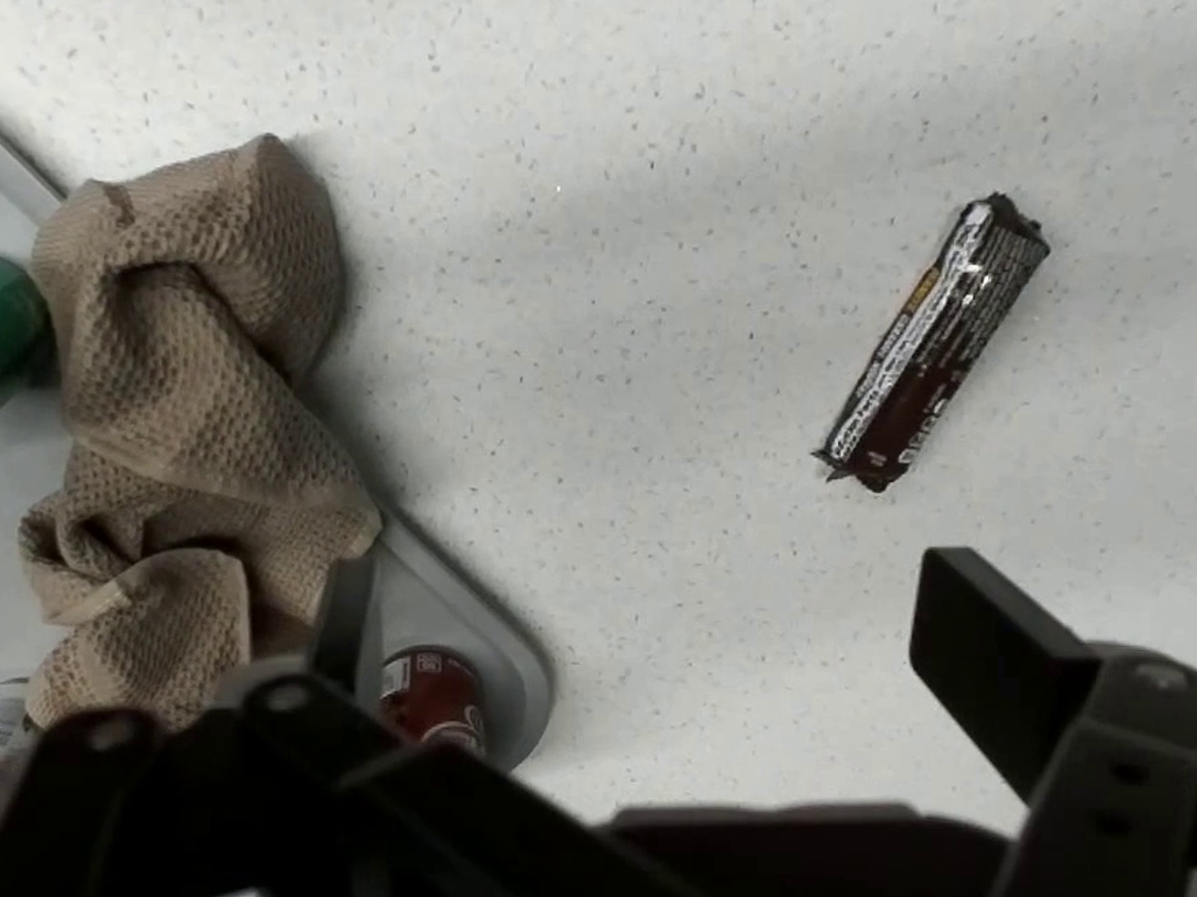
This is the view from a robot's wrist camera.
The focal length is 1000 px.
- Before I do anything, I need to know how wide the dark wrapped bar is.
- about 3.5 cm
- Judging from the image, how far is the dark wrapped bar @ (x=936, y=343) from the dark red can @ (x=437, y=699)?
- about 25.7 cm
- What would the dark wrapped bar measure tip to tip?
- about 12.1 cm
